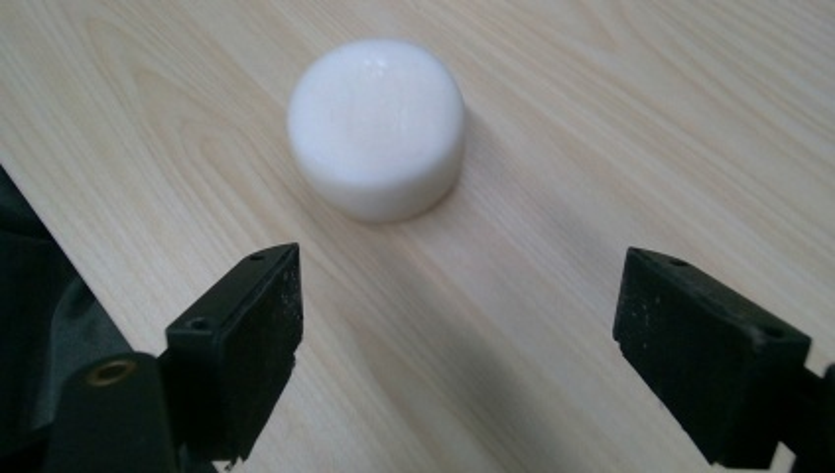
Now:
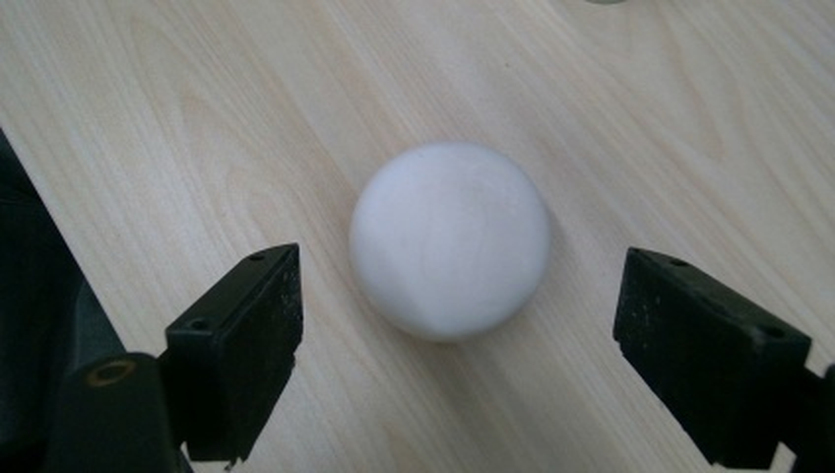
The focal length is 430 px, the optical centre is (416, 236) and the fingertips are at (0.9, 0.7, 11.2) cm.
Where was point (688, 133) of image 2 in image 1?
[581, 34]
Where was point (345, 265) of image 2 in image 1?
[296, 185]
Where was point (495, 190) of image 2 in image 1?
[407, 75]
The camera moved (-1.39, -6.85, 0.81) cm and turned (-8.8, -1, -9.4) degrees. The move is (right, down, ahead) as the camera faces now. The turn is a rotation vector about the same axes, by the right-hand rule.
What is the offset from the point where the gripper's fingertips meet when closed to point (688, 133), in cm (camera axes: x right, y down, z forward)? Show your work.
Match in image 1: (581, 34)
Lens distortion: small
Without the rotation = (581, 34) rotated by (8.8, 1, 9.4) degrees = (644, -21)
Shift in y = -21 - 133 = -154 px
Pixels from centre = -21 - 236 = -257 px
Depth = (focal length · move down - pixels from centre · move ahead) / shift = (430 · (-6.85) - (-257) · 0.81) / (-154) = (-2945.5 - (-208.17)) / (-154) = -2737.33 / (-154) = 17.8 cm
Right of the camera = (x - centre x) · depth / focal length = (688 - 416) · 17.8 / 430 = 11.3 cm
Down from the camera = (y - centre y) · depth / focal length = (133 - 236) · 17.8 / 430 = -4.3 cm
Offset = (right, down, depth) - fingertips = (11.3, -4.3, 17.8) - (0.9, 0.7, 11.2) = (10.4, -5.0, 6.6) cm
Is that point where the fingertips would close? no
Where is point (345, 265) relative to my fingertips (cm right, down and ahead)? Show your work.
Match in image 1: (296, 185)
Lens distortion: small
Without the rotation = (296, 185) rotated by (8.8, 1, 9.4) degrees = (316, 98)
Shift in y = 98 - 265 = -167 px
Pixels from centre = 98 - 236 = -138 px
Depth = (focal length · move down - pixels from centre · move ahead) / shift = (430 · (-6.85) - (-138) · 0.81) / (-167) = (-2945.5 - (-111.78)) / (-167) = -2833.72 / (-167) = 17.0 cm
Right of the camera = (x - centre x) · depth / focal length = (345 - 416) · 17.0 / 430 = -2.8 cm
Down from the camera = (y - centre y) · depth / focal length = (265 - 236) · 17.0 / 430 = 1.1 cm
Offset = (right, down, depth) - fingertips = (-2.8, 1.1, 17.0) - (0.9, 0.7, 11.2) = (-3.7, 0.4, 5.8) cm
Is that point where the fingertips would close? no
